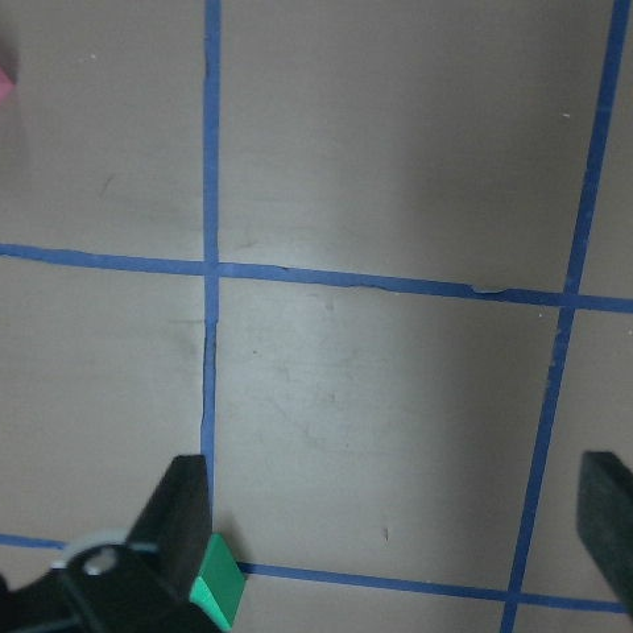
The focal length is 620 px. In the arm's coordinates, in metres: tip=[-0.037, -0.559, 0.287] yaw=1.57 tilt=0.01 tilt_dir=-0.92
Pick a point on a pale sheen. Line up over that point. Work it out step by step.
Pale sheen: at (351, 343)
Spot straight below the gripper: (376, 287)
Offset right in the picture ≈ -0.018 m
Offset up in the picture ≈ -0.041 m
Picture right, in the arm's axes = (cos(yaw), sin(yaw)) = (cos(1.57), sin(1.57)) = (0.001, 1.000)
Picture up, in the arm's axes = (-sin(yaw), cos(yaw)) = (-1.000, 0.001)
Move = offset right · picture right + offset up · picture up = -0.018 · (0.001, 1.000) + (-0.041) · (-1.000, 0.001) = (0.041, -0.018) m
Target = tip + move = (-0.037, -0.559) + (0.041, -0.018) = (0.004, -0.577) m
Length of the move = √(0.041² + (-0.018)²) = 0.045 m
Lined up to begin with (within 0.02 m)? 0.045 ≥ 0.02, so no
